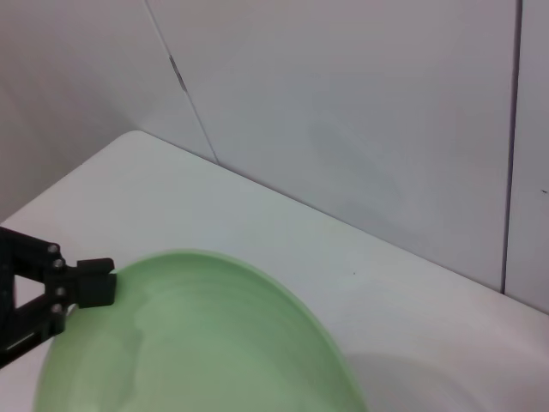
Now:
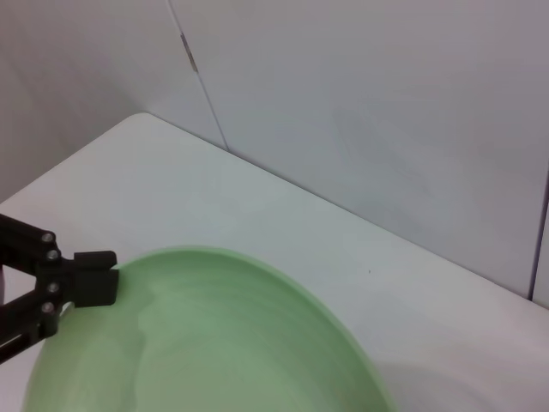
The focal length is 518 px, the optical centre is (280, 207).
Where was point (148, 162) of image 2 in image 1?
[142, 177]
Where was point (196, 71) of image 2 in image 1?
[185, 90]
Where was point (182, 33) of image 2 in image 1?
[170, 56]
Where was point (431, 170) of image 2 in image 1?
[405, 175]
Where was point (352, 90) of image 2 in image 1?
[328, 104]
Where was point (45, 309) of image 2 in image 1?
[55, 309]
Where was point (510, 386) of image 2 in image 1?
[485, 373]
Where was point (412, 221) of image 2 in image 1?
[391, 224]
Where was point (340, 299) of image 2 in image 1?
[327, 300]
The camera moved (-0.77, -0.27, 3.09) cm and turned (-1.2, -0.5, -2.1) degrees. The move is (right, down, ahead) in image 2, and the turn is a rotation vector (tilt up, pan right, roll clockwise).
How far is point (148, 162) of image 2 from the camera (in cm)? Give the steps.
In image 1: (142, 177)
Lens distortion: small
Without the rotation = (142, 177) rotated by (1.2, 0.5, 2.1) degrees = (148, 161)
Disparity in y = 161 - 162 = -1 px, too small to triangulate
Depth ≈ 70.8 cm
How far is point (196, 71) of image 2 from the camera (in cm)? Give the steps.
In image 1: (185, 90)
Lens distortion: small
Without the rotation = (185, 90) rotated by (1.2, 0.5, 2.1) degrees = (194, 75)
Disparity in y = 75 - 71 = 4 px, too small to triangulate
Depth ≈ 58.2 cm
